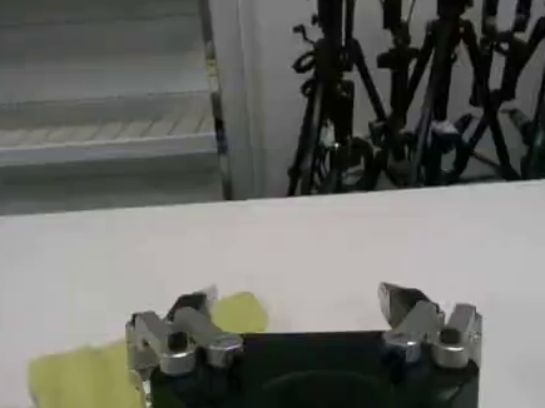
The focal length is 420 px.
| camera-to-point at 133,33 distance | 1139 mm. |
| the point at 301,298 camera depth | 310 mm. |
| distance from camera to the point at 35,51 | 1165 mm. |
